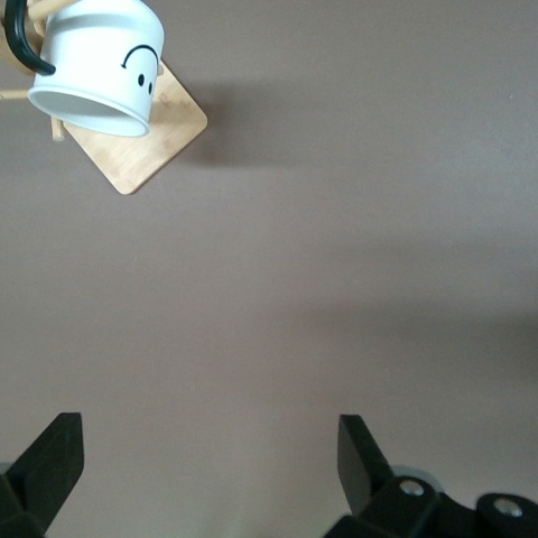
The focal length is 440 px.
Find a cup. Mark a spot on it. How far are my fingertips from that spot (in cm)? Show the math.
Where the fingertips would meet: pixel (210, 438), depth: about 16.4 cm
Cup: pixel (95, 66), depth: about 30.7 cm
Ahead = object depth - fingertip depth = 30.7 - 16.4 = 14.3 cm
Right of the fingertips: about -9.1 cm
Down from the fingertips: about -21.0 cm
Total distance = sqrt(ahead^2 + right^2 + down^2) = sqrt(14.3^2 + (-9.1)^2 + (-21.0)^2) = 27.0 cm
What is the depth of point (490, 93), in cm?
55.9
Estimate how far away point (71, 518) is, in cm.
71.5
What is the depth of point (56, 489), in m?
0.130
